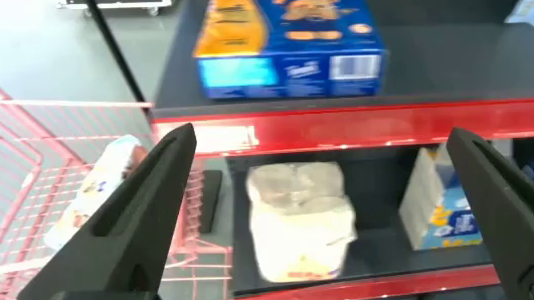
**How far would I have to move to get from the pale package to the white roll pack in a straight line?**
Best guess: 333 millimeters.

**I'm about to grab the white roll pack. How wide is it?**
It's about 159 millimeters across.

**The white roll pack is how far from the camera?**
The camera is 497 millimeters from the white roll pack.

